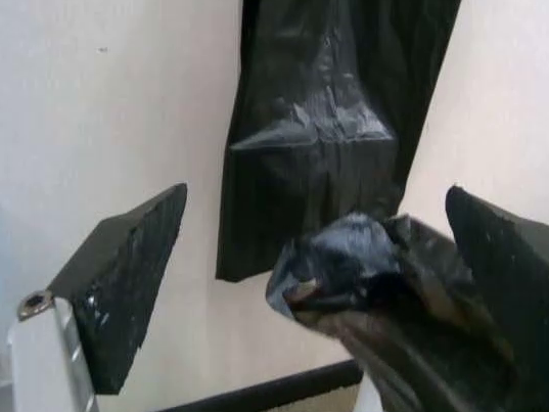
Q1. Estimate the camera's range to the spot at pixel 78,103.
A1. 380 millimetres.

Q2. How far is the spot at pixel 209,322 from where the picture was taken?
A2. 550 millimetres.

Q3. What's the distance from my viewpoint to the spot at pixel 195,226?
A3. 481 millimetres.

Q4. Do you think the spot at pixel 527,202 or the spot at pixel 151,67 is closer to the camera?
A4. The spot at pixel 151,67.

Q5. Could you estimate how far the spot at pixel 462,111 is from the camera?
A5. 588 millimetres.

Q6. Find the distance between the spot at pixel 231,376 and the camera.
A6. 607 millimetres.

